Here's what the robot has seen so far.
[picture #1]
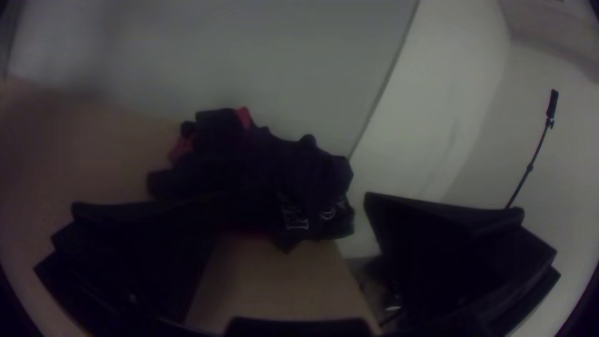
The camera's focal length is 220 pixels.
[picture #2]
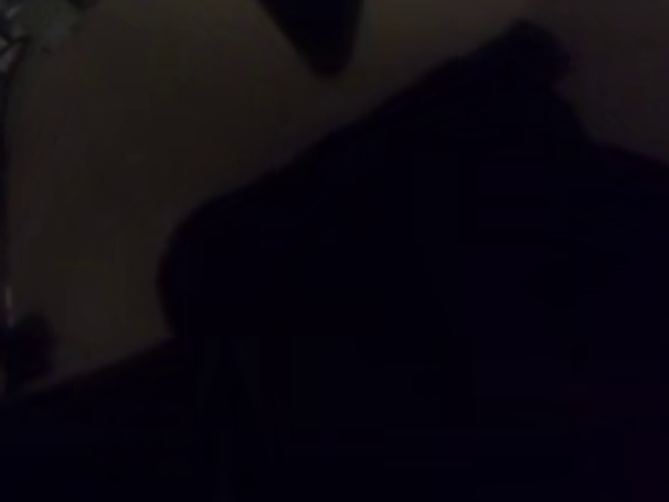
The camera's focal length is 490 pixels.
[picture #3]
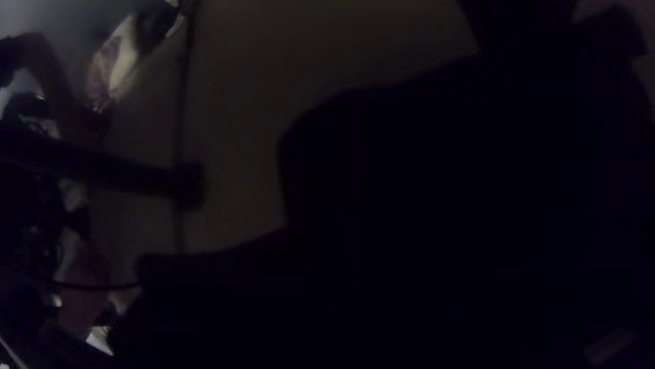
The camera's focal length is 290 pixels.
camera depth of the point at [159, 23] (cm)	159.6
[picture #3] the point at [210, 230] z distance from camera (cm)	24.3
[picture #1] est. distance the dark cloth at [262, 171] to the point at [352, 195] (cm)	76.2
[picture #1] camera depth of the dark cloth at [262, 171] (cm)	27.3
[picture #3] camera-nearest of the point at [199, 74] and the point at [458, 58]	point at [458, 58]
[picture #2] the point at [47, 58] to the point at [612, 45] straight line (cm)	47.9
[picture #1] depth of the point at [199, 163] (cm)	24.0
